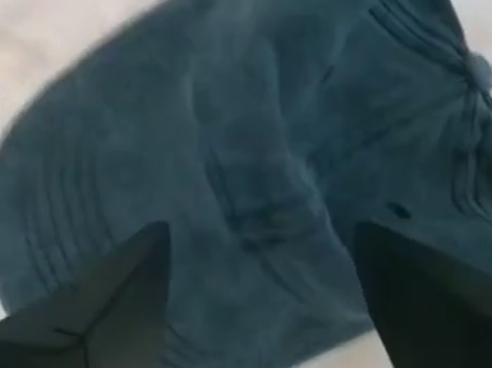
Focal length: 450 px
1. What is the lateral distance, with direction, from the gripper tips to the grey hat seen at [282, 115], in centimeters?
1.5 cm to the right
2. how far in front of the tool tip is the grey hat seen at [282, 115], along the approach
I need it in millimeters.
71 mm
